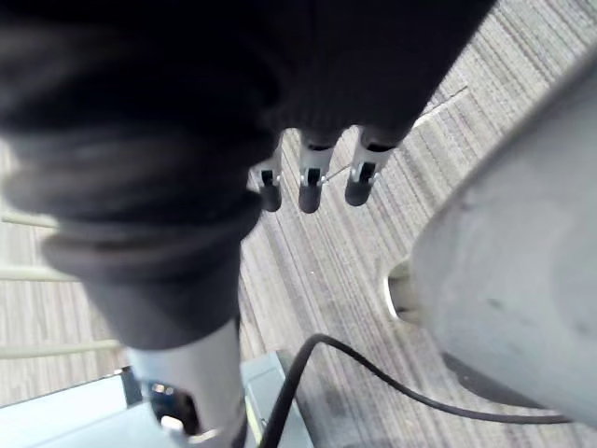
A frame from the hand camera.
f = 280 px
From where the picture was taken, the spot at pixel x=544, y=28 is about 38 centimetres away.
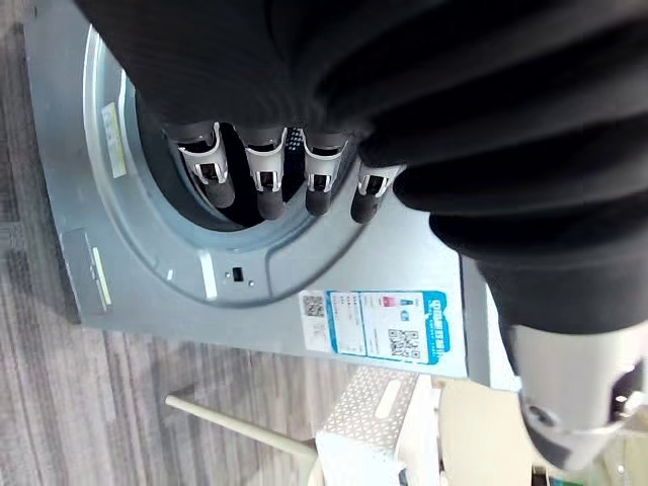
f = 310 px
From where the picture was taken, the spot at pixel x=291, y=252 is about 31 centimetres away.
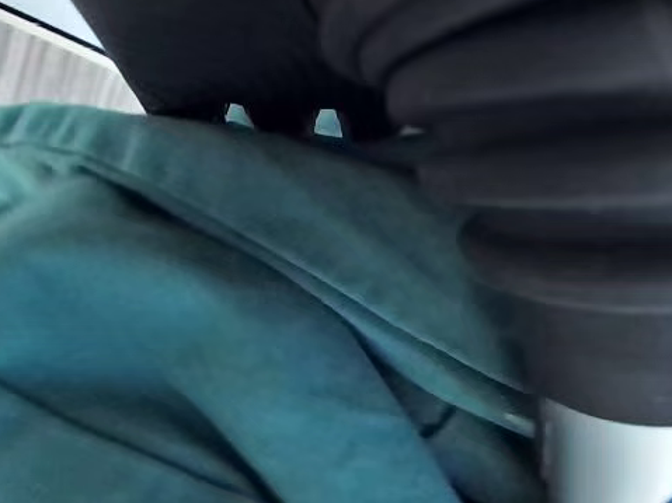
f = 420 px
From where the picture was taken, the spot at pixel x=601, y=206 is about 7 centimetres away.
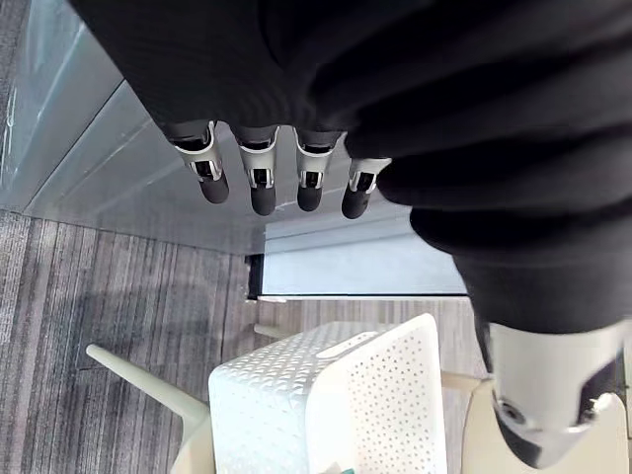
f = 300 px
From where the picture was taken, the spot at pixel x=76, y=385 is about 56 centimetres away.
